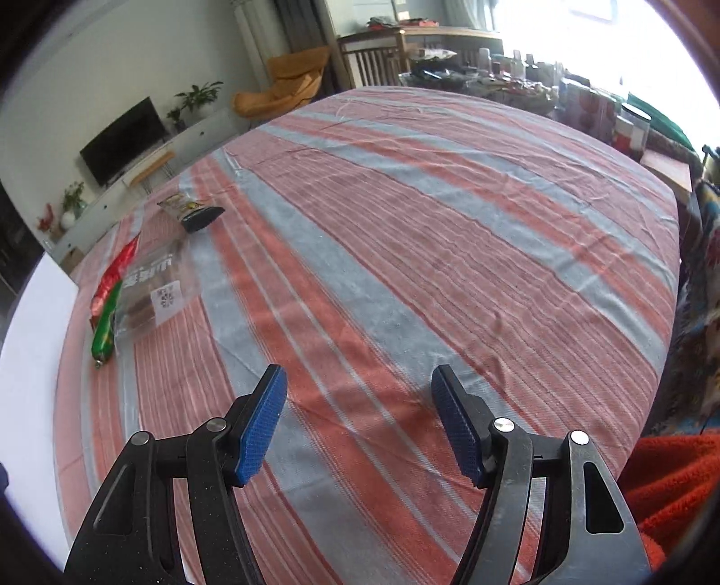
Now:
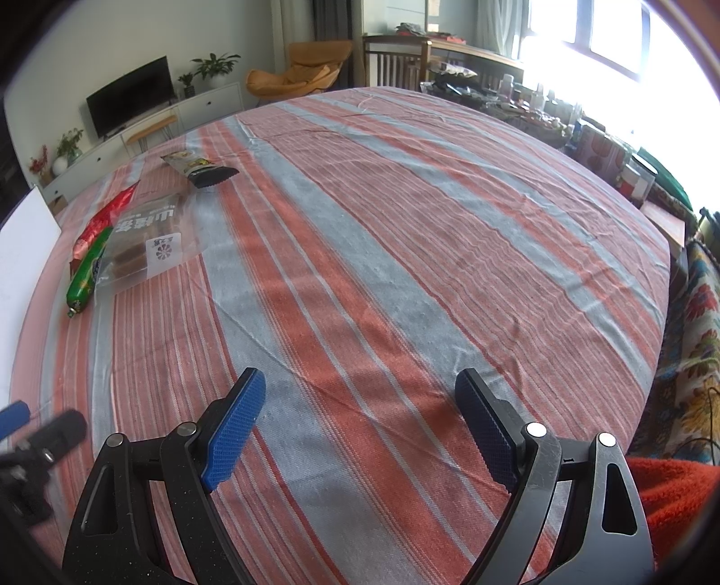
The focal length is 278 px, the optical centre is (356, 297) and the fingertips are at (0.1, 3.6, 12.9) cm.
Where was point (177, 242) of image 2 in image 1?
[177, 289]
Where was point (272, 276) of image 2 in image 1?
[260, 308]
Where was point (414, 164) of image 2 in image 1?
[390, 166]
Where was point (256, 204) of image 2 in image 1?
[244, 239]
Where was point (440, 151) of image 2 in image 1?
[417, 146]
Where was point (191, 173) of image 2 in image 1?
[183, 219]
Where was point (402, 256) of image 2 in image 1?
[377, 268]
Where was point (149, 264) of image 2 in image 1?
[156, 313]
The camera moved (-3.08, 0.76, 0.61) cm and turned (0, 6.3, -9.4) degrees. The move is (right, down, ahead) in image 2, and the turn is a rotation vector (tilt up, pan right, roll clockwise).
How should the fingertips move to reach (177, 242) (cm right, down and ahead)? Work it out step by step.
Same point in image 1: (177, 289)
Lens distortion: too large to triangulate
Depth ≈ 15.9 cm
Right of the camera ≈ -12.2 cm
Down from the camera ≈ -3.8 cm
Offset = (right, down, depth) - fingertips = (-12.2, -3.8, 15.9) - (0.1, 3.6, 12.9) = (-12.3, -7.4, 3.0) cm
Is that point where the fingertips would close? no
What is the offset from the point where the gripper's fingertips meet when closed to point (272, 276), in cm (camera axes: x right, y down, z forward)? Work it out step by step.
Same point in image 1: (260, 308)
Lens distortion: small
With the camera's turn undone = (260, 308) rotated by (0, -6.3, 9.4) degrees = (224, 289)
Shift in x = 224 - 272 = -48 px
Pixels from centre = 224 - 356 = -132 px
Depth = (focal length * move right - pixels from centre * move ahead) / shift = (278 * (-3.08) - (-132) * 0.61) / (-48) = (-856.24 - (-80.52)) / (-48) = -775.72 / (-48) = 16.2 cm
Right of the camera ≈ -5.1 cm
Down from the camera ≈ -1.3 cm
Offset = (right, down, depth) - fingertips = (-5.1, -1.3, 16.2) - (0.1, 3.6, 12.9) = (-5.2, -4.9, 3.3) cm
Is that point where the fingertips would close? no
